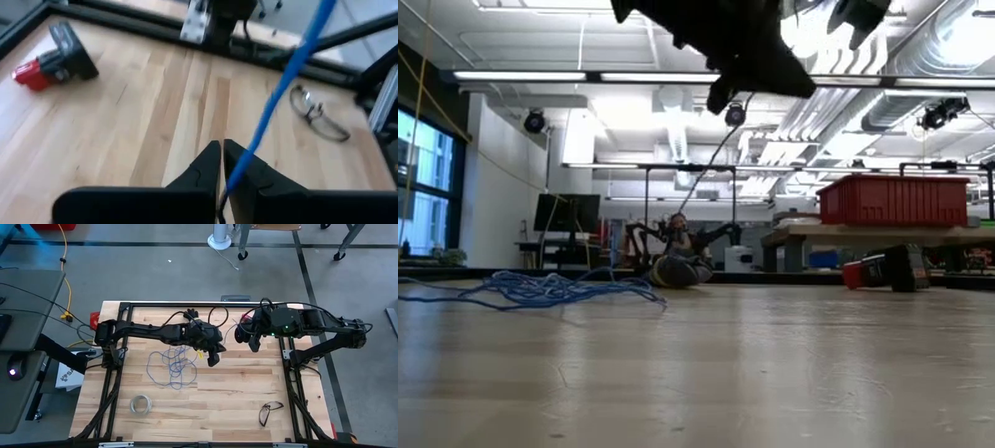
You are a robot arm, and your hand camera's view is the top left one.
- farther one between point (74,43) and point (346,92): point (346,92)
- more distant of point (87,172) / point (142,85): point (142,85)
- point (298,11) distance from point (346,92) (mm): 2348
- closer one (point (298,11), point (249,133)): point (249,133)
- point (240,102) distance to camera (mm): 394
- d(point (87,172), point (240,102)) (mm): 281
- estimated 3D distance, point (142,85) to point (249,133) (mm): 214
